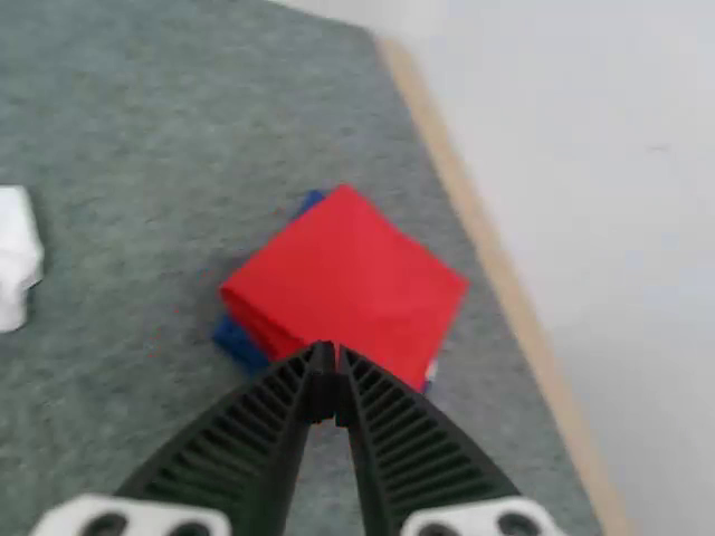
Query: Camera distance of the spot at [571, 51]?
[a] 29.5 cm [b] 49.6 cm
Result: b
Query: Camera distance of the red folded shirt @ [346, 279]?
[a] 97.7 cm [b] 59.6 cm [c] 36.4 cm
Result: c
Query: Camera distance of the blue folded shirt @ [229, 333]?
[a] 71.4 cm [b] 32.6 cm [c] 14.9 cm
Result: b
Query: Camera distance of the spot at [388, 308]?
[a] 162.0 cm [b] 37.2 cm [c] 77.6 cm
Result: b
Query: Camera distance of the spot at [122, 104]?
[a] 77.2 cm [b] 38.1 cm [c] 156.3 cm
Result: b
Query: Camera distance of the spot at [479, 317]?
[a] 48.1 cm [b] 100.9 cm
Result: a
